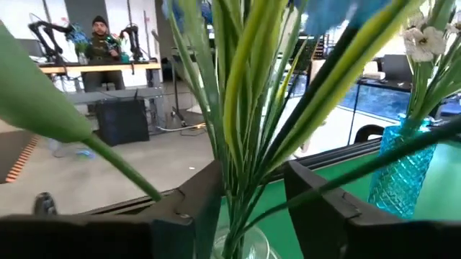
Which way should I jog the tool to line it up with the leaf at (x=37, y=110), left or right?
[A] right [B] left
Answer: B
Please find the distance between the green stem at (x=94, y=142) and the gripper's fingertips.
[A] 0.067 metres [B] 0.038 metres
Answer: A
